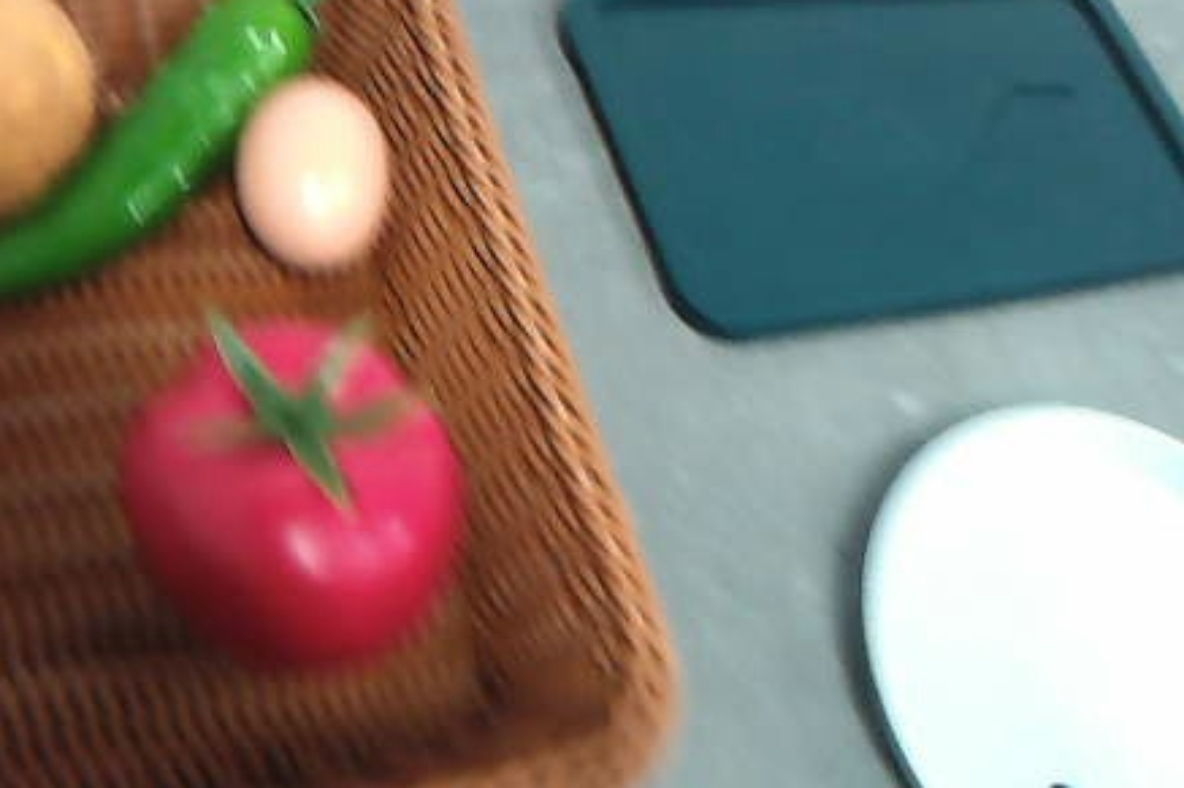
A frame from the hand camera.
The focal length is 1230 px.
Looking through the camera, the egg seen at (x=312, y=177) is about 35.4 centimeters away.
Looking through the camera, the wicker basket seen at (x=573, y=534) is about 31.6 centimeters away.
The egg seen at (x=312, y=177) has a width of 4.5 centimeters.
